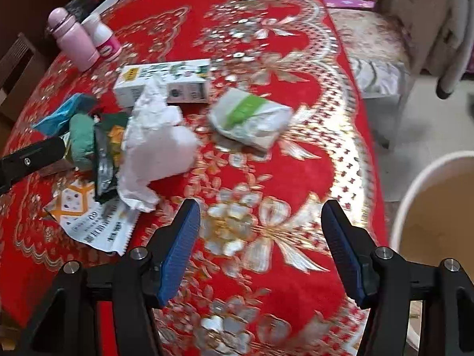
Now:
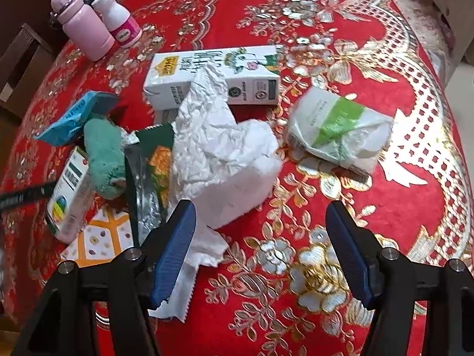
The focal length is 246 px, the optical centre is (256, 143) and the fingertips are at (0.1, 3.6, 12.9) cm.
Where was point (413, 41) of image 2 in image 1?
[334, 49]
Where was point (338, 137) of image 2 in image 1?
[240, 121]
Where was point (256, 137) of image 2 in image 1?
[167, 114]
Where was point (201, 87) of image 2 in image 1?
[151, 88]
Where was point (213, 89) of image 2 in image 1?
[159, 90]
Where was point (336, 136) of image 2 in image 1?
[239, 121]
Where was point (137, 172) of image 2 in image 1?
[102, 144]
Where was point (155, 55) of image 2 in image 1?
[125, 67]
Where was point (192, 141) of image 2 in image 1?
[138, 123]
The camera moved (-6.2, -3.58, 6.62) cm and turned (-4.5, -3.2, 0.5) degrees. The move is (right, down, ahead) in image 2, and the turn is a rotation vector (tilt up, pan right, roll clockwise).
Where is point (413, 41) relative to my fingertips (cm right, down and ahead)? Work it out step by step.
In image 1: (334, 49)
Lens distortion: too large to triangulate
Estimated depth ~ 22.8 cm
Right of the camera ~ 18.5 cm
Down from the camera ~ -11.9 cm
From the fingertips = (right, down, depth) - fingertips = (18.5, -11.9, 22.8) - (0.1, 3.6, 12.9) = (18.4, -15.5, 9.9) cm
Between the fingers? no
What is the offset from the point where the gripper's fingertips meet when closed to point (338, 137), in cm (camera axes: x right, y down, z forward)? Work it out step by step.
In image 1: (240, 121)
Lens distortion: small
Corrected for the turn = (240, 121) rotated by (4.5, 3.2, -0.5) degrees = (253, 101)
Disparity in x = 253 - 338 = -85 px
Pixels from centre = 253 - 256 = -3 px
Depth = (focal length * move right - pixels from centre * move ahead) / disparity = (246 * (-6.2) - (-3) * 6.62) / (-85) = (-1525.2 - (-19.86)) / (-85) = -1505.34 / (-85) = 17.7 cm
Right of the camera ~ 6.2 cm
Down from the camera ~ -0.4 cm
From the fingertips = (right, down, depth) - fingertips = (6.2, -0.4, 17.7) - (0.1, 3.6, 12.9) = (6.1, -4.0, 4.8) cm
Between the fingers? no
